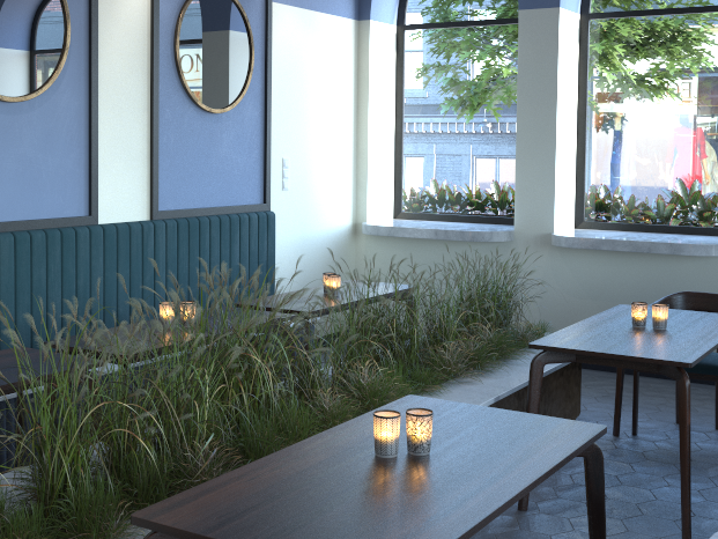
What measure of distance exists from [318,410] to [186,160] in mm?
2914

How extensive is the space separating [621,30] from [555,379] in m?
3.41

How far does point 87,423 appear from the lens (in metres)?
3.12

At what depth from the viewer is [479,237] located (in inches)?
308

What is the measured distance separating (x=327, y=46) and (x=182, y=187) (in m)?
2.09

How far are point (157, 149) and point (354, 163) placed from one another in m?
2.51

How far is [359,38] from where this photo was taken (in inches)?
334

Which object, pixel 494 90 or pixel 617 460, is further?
pixel 494 90

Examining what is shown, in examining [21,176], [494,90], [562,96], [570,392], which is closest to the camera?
[21,176]

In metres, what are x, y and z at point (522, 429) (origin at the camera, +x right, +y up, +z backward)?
(0.50, -0.49, -3.25)

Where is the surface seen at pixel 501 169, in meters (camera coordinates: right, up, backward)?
(1.17, 0.83, -8.50)

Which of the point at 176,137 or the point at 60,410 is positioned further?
the point at 176,137

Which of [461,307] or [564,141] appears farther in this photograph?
[564,141]

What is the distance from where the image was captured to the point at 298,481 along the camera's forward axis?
8.85ft

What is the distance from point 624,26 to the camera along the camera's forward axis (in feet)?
25.9

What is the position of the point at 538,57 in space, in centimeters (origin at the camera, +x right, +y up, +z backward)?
(135, 160, -773)

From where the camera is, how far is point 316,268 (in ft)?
26.8

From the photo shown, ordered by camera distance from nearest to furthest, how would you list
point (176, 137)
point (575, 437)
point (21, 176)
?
point (575, 437) < point (21, 176) < point (176, 137)

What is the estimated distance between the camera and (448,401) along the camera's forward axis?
3576 millimetres

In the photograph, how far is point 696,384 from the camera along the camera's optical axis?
735cm

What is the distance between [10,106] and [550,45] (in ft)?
13.5

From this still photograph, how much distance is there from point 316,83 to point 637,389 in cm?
348

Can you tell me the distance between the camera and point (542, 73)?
772cm
